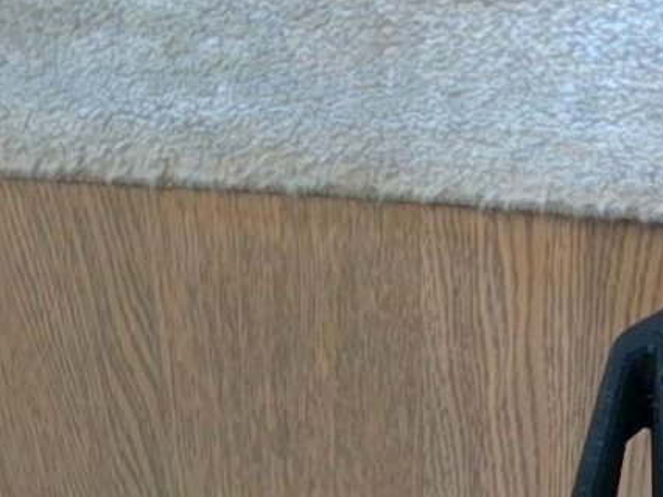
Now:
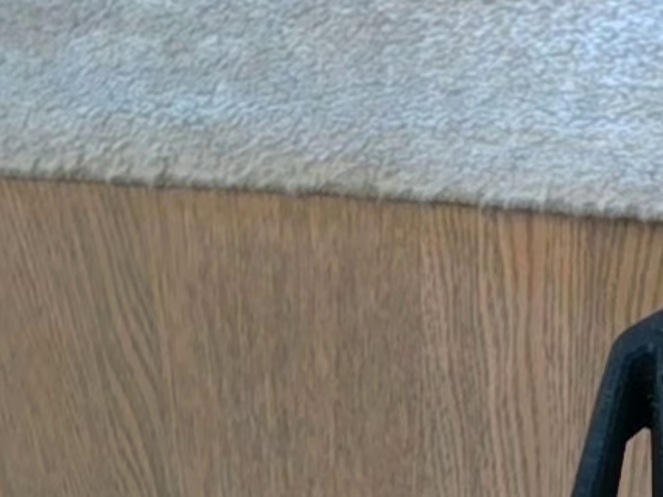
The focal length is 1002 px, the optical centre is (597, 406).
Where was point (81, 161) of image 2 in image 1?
[82, 162]
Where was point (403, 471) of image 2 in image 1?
[403, 472]
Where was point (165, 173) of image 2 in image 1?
[166, 174]
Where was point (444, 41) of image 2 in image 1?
[444, 43]
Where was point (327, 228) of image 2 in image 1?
[327, 229]
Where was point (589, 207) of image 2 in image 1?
[589, 209]
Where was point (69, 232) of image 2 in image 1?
[69, 234]
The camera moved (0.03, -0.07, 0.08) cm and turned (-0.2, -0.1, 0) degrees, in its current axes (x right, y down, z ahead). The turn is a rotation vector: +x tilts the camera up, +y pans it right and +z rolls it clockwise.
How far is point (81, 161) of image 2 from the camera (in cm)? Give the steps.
In image 1: (82, 162)
Lens distortion: small
With the camera's turn undone = (82, 162) rotated by (0.2, 0.1, 0) degrees = (84, 159)
Parallax in x = 84 - 81 = 3 px, too small to triangulate
Depth by eye ≈ 44.0 cm
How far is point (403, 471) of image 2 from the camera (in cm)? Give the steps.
In image 1: (403, 472)
Lens distortion: small
With the camera's turn undone = (403, 472) rotated by (0.2, 0.1, 0) degrees = (405, 468)
Parallax in y = 468 - 471 = -3 px, too small to triangulate
Depth by eye ≈ 51.1 cm
